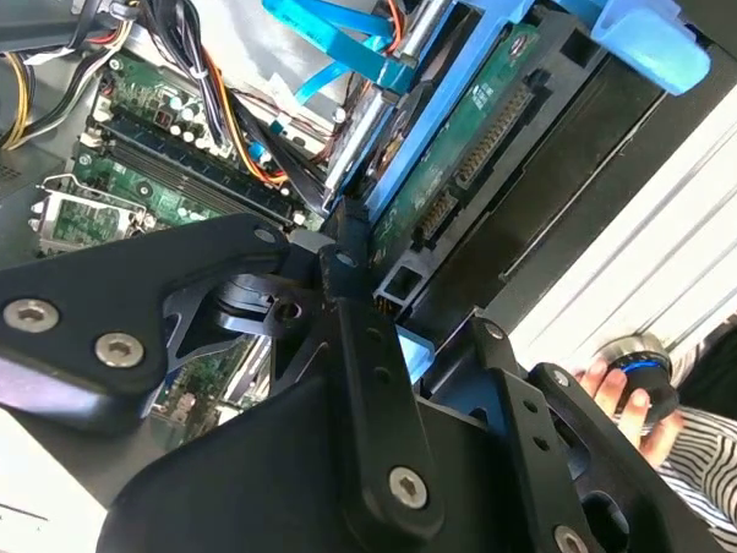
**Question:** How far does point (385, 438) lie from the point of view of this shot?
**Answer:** ~71 mm

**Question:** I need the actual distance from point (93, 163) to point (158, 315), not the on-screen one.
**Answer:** ~316 mm

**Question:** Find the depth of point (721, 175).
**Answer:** ~373 mm

